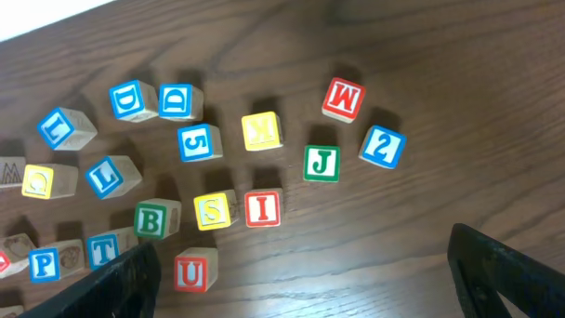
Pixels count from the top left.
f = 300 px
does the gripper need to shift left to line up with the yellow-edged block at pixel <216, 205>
yes
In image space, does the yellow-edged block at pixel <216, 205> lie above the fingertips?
yes
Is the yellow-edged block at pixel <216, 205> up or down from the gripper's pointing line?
down
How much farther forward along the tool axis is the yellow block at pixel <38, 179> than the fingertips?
around 17.3 centimeters
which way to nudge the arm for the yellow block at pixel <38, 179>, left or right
left
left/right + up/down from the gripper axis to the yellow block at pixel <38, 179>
left: 24.5 centimeters; down: 7.4 centimeters
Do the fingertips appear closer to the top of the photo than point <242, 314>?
yes
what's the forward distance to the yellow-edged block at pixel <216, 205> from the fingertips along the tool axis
around 15.0 centimeters
